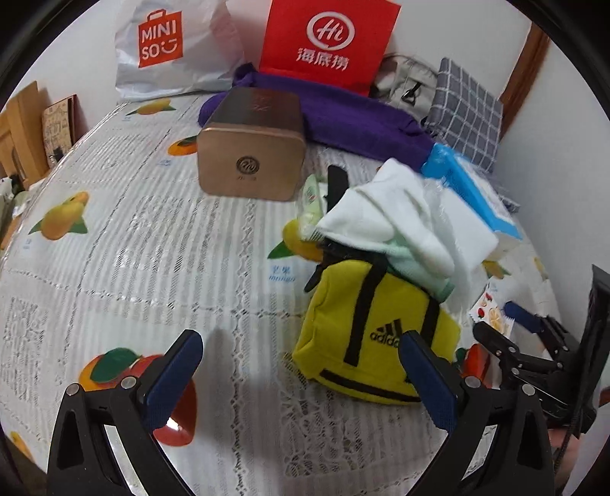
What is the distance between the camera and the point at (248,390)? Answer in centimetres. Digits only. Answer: 11.3
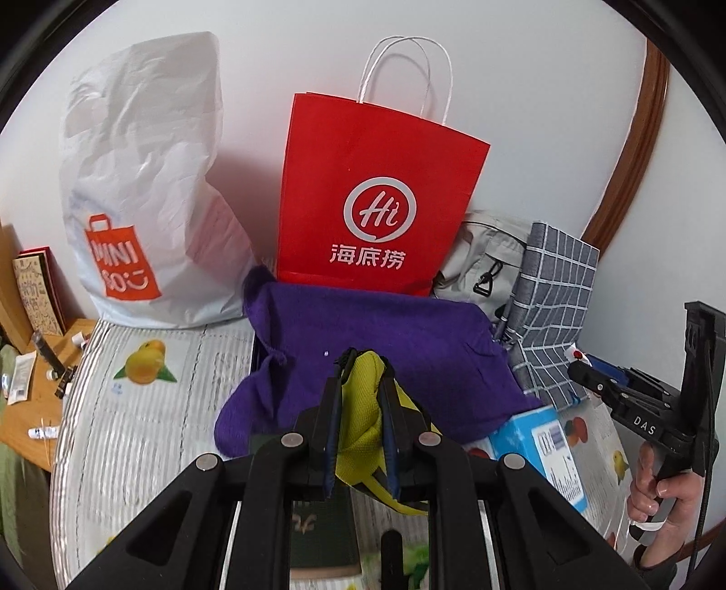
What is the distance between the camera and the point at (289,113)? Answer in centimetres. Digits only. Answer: 29.7
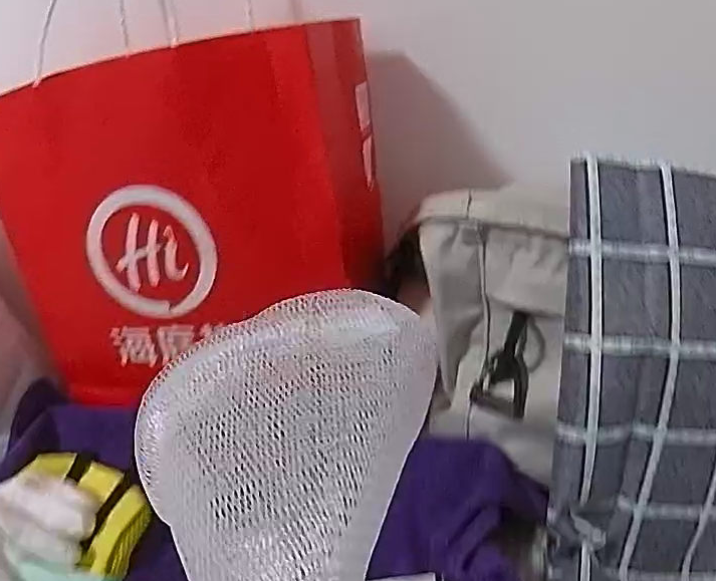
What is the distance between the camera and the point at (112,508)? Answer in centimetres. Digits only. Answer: 33.6
